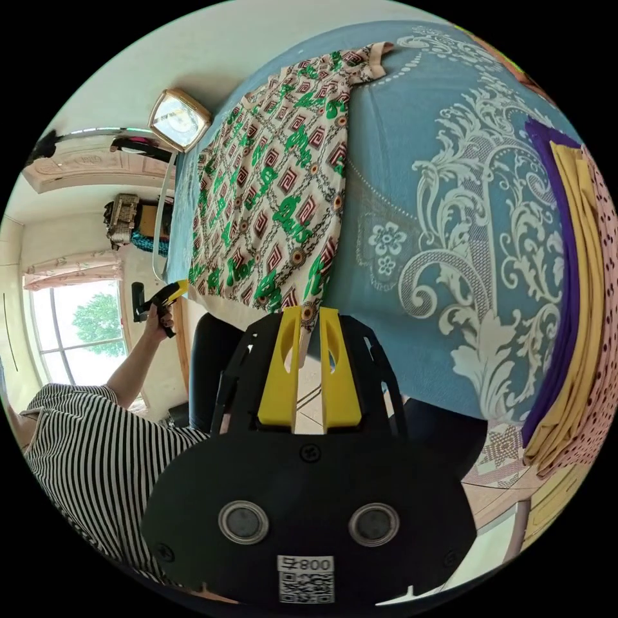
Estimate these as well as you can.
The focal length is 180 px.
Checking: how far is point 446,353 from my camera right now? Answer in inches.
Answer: 5.9 inches
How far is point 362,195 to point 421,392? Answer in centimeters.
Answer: 24.2 centimeters
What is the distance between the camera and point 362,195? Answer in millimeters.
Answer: 193 millimeters
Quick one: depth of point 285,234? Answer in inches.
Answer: 10.3 inches
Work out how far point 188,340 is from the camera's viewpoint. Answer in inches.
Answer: 111.6 inches
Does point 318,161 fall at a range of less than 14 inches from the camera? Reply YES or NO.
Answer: YES
